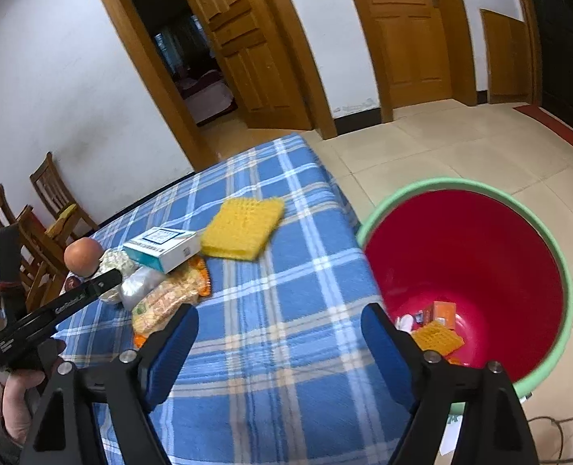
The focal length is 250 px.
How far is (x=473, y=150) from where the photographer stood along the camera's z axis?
1049 millimetres

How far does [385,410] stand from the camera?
11.0 centimetres

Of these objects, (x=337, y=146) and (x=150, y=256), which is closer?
(x=150, y=256)

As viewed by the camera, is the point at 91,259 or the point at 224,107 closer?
the point at 91,259

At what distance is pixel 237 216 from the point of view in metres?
0.260

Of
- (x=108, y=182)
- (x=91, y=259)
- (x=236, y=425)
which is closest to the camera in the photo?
(x=236, y=425)

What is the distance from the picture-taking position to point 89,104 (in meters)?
1.057

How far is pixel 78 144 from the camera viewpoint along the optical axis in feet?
3.944

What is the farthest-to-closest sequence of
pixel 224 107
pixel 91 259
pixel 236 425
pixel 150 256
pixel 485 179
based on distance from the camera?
pixel 224 107
pixel 485 179
pixel 91 259
pixel 150 256
pixel 236 425

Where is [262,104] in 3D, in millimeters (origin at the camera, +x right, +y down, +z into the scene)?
(-190, -1065, 1856)

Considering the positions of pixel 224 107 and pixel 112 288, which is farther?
pixel 224 107

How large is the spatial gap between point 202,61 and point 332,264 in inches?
158.99

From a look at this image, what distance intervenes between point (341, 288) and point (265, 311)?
0.062m

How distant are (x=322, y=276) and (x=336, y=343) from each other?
5.8 cm

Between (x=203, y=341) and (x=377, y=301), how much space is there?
14.2 cm

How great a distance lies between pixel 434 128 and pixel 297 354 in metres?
1.674

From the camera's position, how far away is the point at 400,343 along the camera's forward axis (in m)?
0.077

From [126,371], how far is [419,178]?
4.048 feet

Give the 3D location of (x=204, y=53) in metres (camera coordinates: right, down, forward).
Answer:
(-1.201, -2.719, 2.871)

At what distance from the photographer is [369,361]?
0.136 meters

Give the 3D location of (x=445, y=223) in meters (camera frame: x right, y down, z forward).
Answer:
(0.202, -0.013, 0.269)

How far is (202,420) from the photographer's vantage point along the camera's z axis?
13.5cm

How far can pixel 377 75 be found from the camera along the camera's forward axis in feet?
4.210
